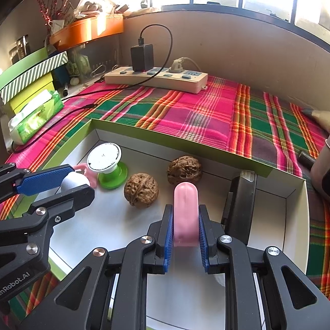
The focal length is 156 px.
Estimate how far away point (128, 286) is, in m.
0.047
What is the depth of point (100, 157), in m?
0.122
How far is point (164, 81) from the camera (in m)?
0.275
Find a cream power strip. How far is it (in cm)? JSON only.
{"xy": [157, 77], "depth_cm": 27.5}
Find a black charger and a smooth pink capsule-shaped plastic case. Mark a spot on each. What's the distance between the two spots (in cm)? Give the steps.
Black charger: at (142, 57), depth ≈ 26.8 cm
Smooth pink capsule-shaped plastic case: at (186, 205), depth ≈ 10.8 cm
Gap in the image plane ≈ 28.8 cm
Depth gap = 26.8 - 10.8 = 16.0 cm
Total distance = √(gap in the image plane² + depth gap²) = √(28.8² + 16.0²) = 32.9 cm
